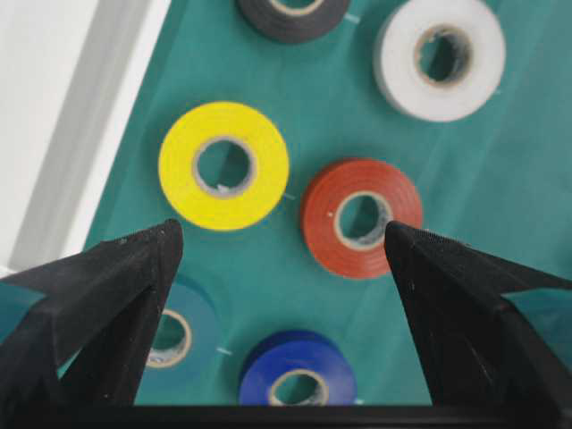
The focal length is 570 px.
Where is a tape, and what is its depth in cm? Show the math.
Location: (466, 22)
Edges: (374, 60), (504, 60)
Size in pixels = 504 - 374 = 130 px
Actual size: about 7.9 cm
Depth = focal length * actual size / size in pixels = 570 * 7.9 / 130 = 34.6 cm
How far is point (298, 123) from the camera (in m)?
0.35
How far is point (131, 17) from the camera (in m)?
0.33
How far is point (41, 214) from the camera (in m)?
0.34
